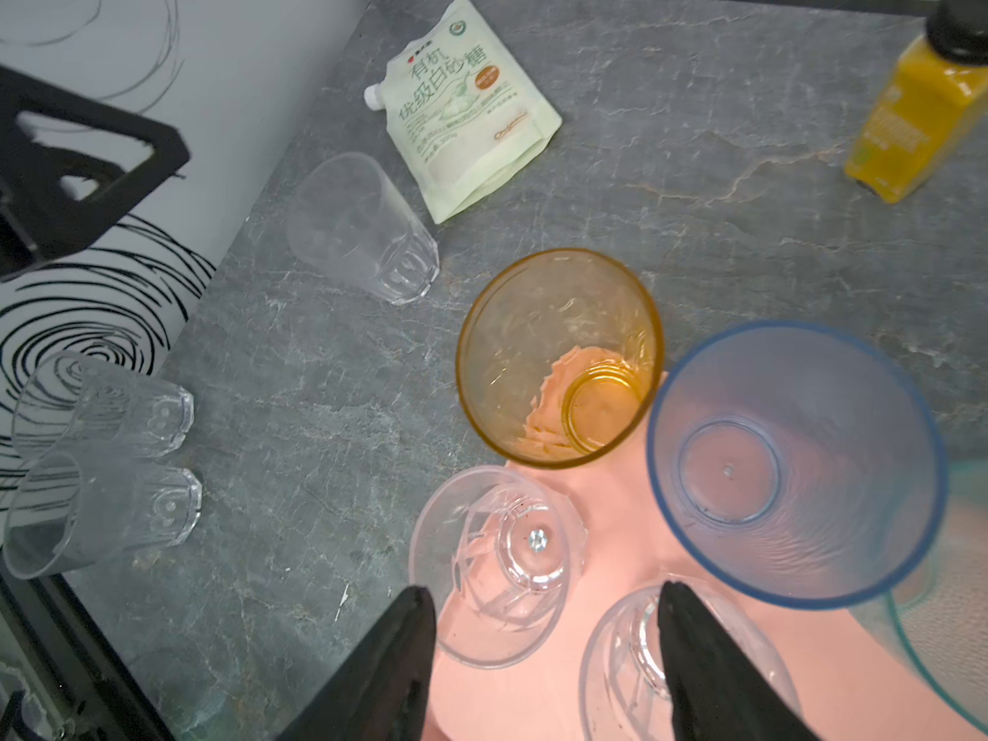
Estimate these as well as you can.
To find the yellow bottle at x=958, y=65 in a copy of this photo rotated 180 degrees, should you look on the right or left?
left
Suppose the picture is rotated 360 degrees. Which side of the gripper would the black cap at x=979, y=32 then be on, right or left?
right
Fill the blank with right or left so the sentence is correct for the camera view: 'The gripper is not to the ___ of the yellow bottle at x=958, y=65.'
right
